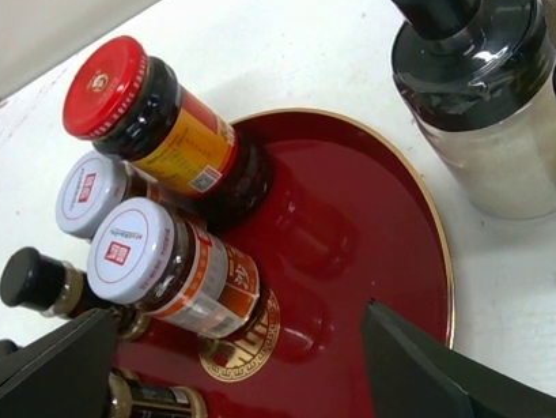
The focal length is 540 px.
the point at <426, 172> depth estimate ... 320 millimeters
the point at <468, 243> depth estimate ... 286 millimeters
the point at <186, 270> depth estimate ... 295 millimeters
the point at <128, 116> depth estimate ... 295 millimeters
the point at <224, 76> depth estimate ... 480 millimeters
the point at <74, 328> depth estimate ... 119 millimeters
